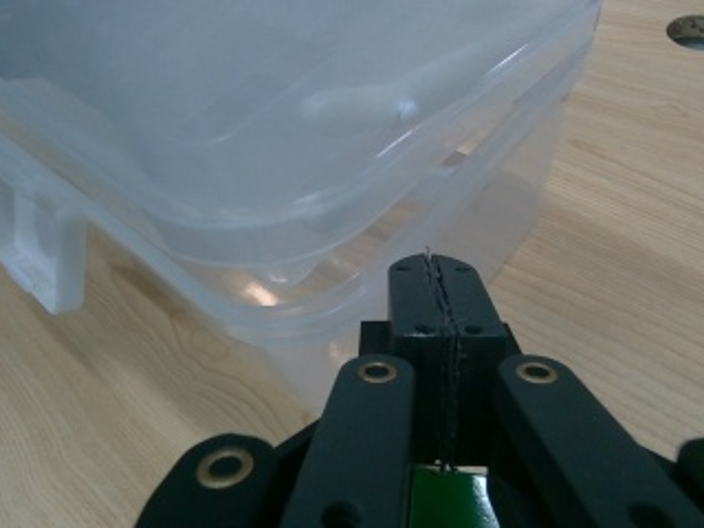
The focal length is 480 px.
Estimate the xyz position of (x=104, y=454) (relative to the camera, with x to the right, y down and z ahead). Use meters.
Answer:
(-0.109, 0.084, 0.219)

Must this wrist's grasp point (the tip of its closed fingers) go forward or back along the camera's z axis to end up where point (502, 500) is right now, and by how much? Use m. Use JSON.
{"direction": "back", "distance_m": 0.038}

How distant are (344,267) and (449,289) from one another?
0.163 metres

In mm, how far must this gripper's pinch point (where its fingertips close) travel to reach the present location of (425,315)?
26

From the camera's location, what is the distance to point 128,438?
222mm

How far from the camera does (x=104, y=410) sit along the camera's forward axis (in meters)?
0.232

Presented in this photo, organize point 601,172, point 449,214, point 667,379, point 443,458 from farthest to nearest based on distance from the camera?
point 601,172, point 667,379, point 449,214, point 443,458

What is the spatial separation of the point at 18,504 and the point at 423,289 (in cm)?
21.6

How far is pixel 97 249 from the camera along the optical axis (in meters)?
0.299

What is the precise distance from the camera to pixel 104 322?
265 millimetres

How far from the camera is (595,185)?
0.855ft

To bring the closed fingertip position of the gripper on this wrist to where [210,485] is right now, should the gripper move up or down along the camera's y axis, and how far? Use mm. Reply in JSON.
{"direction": "down", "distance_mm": 19}

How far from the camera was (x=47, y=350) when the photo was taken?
0.260 metres

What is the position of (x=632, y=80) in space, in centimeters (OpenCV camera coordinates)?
(19.1, -12.5, 31.0)

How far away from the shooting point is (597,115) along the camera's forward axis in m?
0.294

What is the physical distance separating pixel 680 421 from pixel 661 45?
0.281 metres

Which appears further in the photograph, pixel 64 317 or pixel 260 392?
pixel 64 317

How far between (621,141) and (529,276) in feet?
0.386

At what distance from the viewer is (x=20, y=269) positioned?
0.219 m

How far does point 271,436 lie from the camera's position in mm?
210

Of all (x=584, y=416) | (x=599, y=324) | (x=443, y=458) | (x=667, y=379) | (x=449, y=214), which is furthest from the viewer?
(x=599, y=324)

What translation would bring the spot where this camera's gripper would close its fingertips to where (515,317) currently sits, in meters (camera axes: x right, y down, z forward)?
(0.060, 0.019, 0.110)

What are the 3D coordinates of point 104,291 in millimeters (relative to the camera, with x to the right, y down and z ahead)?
(-138, 15, 278)

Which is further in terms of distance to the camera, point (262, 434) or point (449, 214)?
point (262, 434)

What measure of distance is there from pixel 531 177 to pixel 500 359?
0.580ft

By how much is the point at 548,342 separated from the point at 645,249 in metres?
0.075

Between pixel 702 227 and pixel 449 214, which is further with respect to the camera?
pixel 702 227
